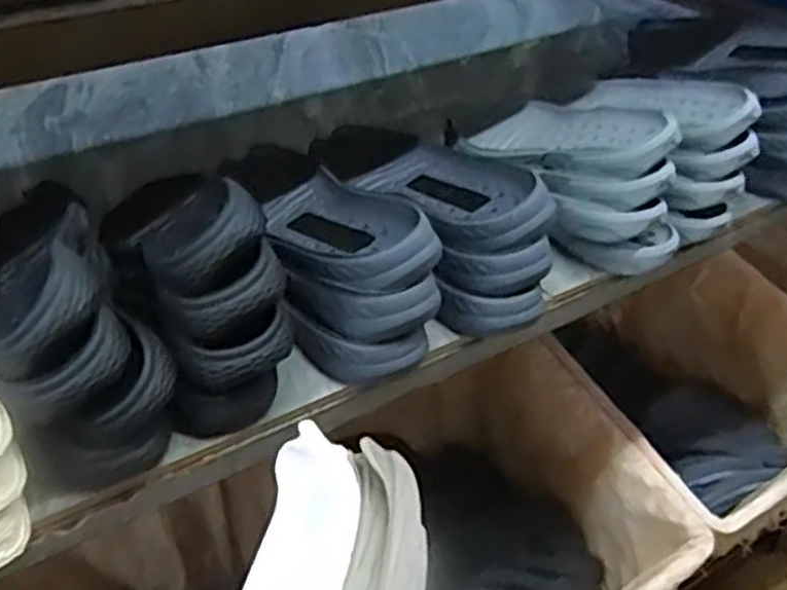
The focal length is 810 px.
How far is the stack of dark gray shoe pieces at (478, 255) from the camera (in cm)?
76.3
